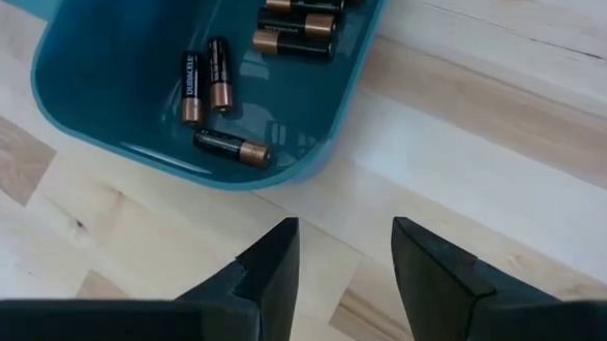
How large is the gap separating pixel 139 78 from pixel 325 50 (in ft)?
0.381

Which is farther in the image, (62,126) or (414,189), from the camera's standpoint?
(414,189)

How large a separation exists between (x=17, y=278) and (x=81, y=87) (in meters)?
0.156

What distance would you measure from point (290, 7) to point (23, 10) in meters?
0.234

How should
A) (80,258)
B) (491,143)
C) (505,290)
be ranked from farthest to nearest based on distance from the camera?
(80,258) > (491,143) > (505,290)

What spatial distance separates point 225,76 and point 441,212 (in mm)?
151

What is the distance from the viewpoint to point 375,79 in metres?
0.203

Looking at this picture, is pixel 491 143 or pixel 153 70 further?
pixel 153 70

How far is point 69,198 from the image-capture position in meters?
0.237

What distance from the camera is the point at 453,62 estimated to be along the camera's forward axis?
194 millimetres

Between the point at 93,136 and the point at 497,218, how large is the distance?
198mm

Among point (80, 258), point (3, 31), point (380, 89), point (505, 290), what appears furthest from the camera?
point (3, 31)

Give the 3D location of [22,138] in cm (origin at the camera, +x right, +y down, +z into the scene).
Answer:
(-21.2, -2.4, 25.7)

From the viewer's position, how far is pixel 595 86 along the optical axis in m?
0.174

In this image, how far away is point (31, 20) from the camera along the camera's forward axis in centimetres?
27.8

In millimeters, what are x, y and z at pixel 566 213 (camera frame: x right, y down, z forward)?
(135, 22, 166)

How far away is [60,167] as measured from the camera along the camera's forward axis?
0.800 feet

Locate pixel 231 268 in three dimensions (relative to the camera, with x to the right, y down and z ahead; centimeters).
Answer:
(-1.5, 2.1, 7.2)

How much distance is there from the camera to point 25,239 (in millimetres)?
239

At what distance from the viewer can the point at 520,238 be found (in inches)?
6.66

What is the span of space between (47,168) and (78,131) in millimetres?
135

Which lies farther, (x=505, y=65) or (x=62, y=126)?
(x=505, y=65)

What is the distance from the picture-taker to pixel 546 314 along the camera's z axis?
0.137ft
